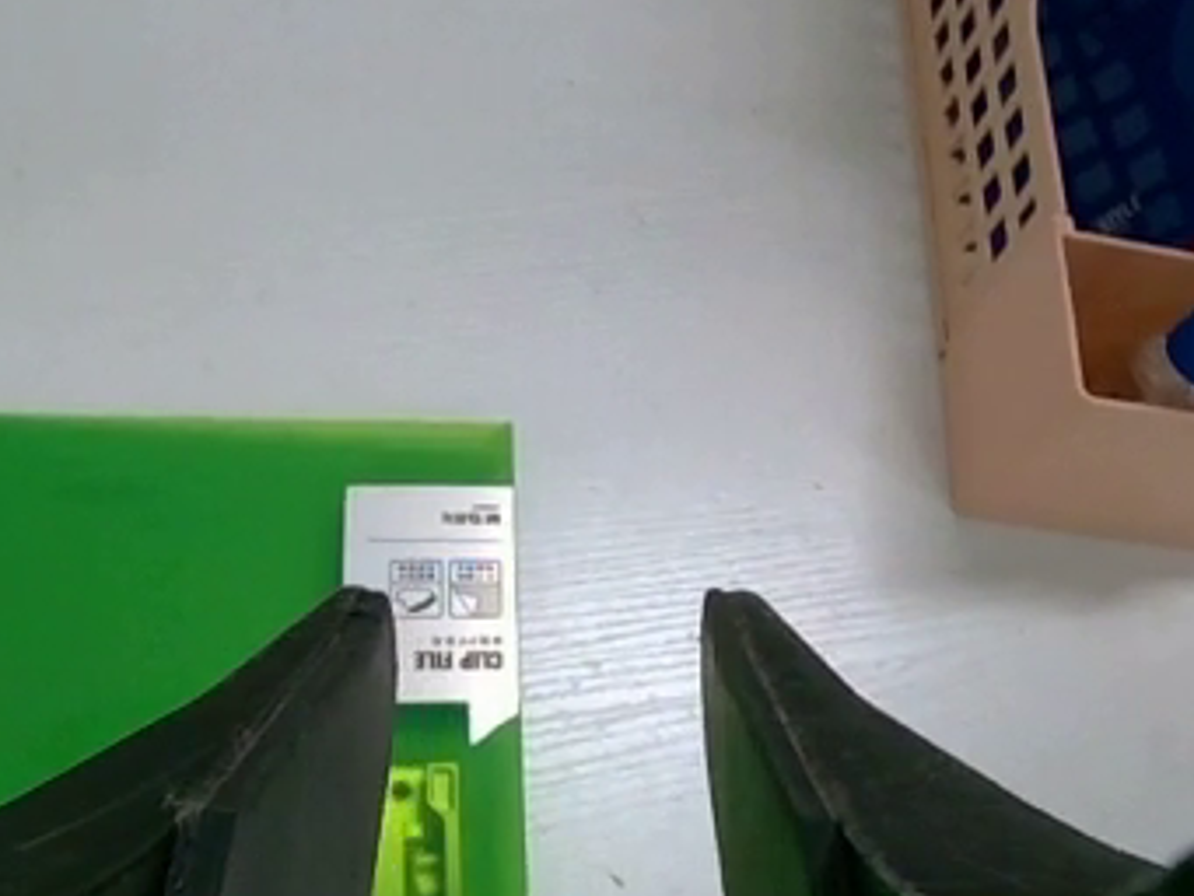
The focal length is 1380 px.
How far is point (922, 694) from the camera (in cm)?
45.3
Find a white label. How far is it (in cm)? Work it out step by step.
Position in the image: (432, 554)
Edges: (430, 488), (430, 701)
Apparent size = 701 − 488 = 213 px
Actual size ≈ 7.0 cm
Depth = focal length × actual size / apparent size = 1380 × 7.0 / 213 = 45.4 cm
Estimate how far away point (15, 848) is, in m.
0.08
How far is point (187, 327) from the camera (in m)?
0.45
